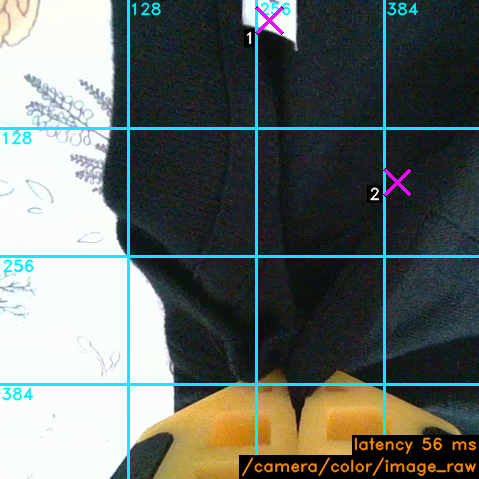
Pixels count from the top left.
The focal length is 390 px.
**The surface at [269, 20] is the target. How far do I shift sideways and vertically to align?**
left by 0.6 cm, up by 7.8 cm

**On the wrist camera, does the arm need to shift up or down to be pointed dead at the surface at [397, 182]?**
up

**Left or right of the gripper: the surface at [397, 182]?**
right

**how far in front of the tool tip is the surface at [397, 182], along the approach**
1.9 cm

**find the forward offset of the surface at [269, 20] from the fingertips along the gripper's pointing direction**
1.9 cm

